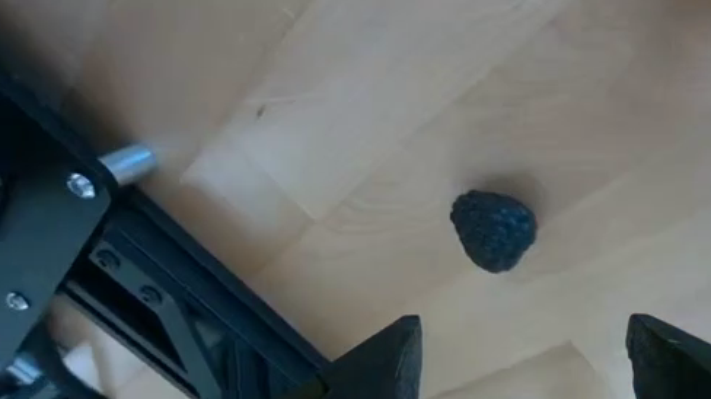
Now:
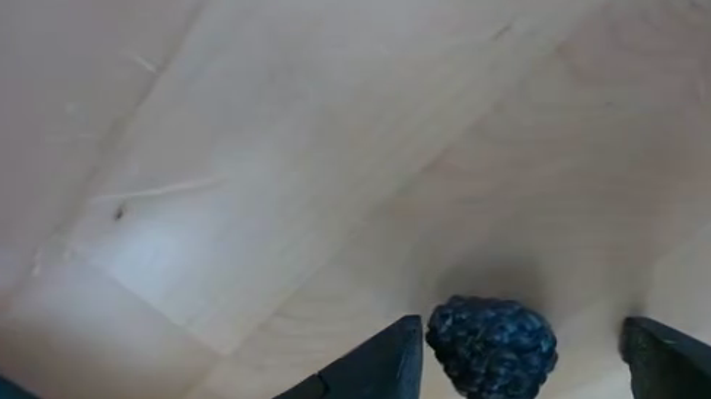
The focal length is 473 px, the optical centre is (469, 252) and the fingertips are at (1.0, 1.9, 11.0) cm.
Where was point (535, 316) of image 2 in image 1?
[523, 207]
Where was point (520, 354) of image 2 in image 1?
[508, 228]
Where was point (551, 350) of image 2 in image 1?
[533, 231]
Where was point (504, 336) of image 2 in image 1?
[499, 215]
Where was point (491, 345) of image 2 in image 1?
[490, 221]
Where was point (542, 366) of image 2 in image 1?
[523, 238]
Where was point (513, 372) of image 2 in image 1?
[502, 239]
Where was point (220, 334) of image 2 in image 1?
[315, 205]
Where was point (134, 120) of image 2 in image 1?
[278, 49]
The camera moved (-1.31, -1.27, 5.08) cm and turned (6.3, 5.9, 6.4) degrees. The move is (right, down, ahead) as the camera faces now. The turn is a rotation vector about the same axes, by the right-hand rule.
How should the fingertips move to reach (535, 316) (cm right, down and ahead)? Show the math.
Match in image 1: (523, 207)
Lens distortion: small
Corrected for the turn = (523, 207) rotated by (-6.3, -5.9, -6.4) degrees = (472, 256)
Disparity in x = 472 − 535 = -63 px
Pixels from centre = 472 − 469 = 3 px
Depth = (focal length × move right − pixels from centre × move ahead) ÷ disparity = (473 × (-1.31) − 3 × 5.08) ÷ (-63) = (-619.63 − 15.24) ÷ (-63) = -634.87 ÷ (-63) = 10.1 cm
Right of the camera = (x − centre x) × depth ÷ focal length = (535 − 469) × 10.1 ÷ 473 = 1.4 cm
Down from the camera = (y − centre y) × depth ÷ focal length = (316 − 252) × 10.1 ÷ 473 = 1.4 cm
Offset = (right, down, depth) − fingertips = (1.4, 1.4, 10.1) − (1.0, 1.9, 11.0) = (0.4, -0.5, -0.9) cm
Is that point where the fingertips would close? yes
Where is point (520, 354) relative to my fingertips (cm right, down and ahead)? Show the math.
Match in image 1: (508, 228)
Lens distortion: small
Corrected for the turn = (508, 228) rotated by (-6.3, -5.9, -6.4) degrees = (459, 279)
Disparity in y = 279 − 354 = -75 px
Pixels from centre = 279 − 252 = 27 px
Depth = (focal length × move down − pixels from centre × move ahead) ÷ disparity = (473 × (-1.27) − 27 × 5.08) ÷ (-75) = (-600.71 − 137.16) ÷ (-75) = -737.87 ÷ (-75) = 9.8 cm
Right of the camera = (x − centre x) × depth ÷ focal length = (520 − 469) × 9.8 ÷ 473 = 1.1 cm
Down from the camera = (y − centre y) × depth ÷ focal length = (354 − 252) × 9.8 ÷ 473 = 2.1 cm
Offset = (right, down, depth) − fingertips = (1.1, 2.1, 9.8) − (1.0, 1.9, 11.0) = (0.1, 0.2, -1.2) cm
Is that point where the fingertips would close? yes
